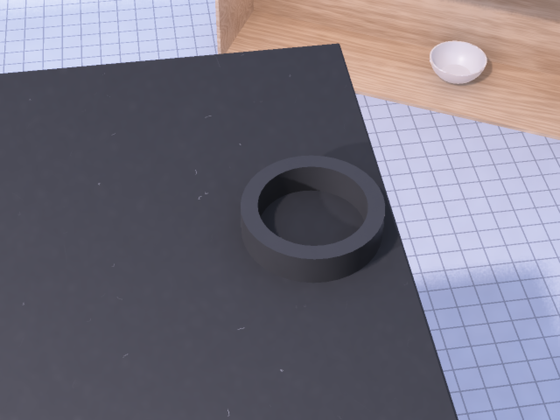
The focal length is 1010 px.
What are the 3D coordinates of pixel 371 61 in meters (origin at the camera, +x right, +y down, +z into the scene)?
(0.177, -0.287, 1.962)

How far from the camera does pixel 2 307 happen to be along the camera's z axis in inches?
26.17

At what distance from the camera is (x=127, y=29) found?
2044mm

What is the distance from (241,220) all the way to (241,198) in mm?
17

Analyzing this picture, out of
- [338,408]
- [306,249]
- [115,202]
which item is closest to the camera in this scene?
[338,408]

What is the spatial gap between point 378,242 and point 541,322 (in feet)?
2.990

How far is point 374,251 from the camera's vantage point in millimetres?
693

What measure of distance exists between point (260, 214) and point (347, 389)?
0.155 metres

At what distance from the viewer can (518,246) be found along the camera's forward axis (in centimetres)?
163.9

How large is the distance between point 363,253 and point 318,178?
79mm

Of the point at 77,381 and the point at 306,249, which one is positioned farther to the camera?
the point at 306,249

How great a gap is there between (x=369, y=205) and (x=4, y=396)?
0.884 feet

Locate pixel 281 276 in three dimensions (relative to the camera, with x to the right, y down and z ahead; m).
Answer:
(0.001, 0.045, 0.684)

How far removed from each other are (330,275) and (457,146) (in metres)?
1.173

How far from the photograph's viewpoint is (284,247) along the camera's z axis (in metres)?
0.670

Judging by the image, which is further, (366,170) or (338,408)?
(366,170)

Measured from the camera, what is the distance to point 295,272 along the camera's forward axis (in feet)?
2.215

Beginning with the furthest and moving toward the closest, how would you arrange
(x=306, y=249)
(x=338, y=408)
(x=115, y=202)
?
(x=115, y=202), (x=306, y=249), (x=338, y=408)

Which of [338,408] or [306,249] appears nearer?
[338,408]

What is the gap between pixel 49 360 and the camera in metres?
0.636

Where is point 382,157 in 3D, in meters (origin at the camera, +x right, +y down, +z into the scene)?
(0.181, -0.092, 1.783)

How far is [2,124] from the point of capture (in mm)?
791

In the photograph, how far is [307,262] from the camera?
66.5cm
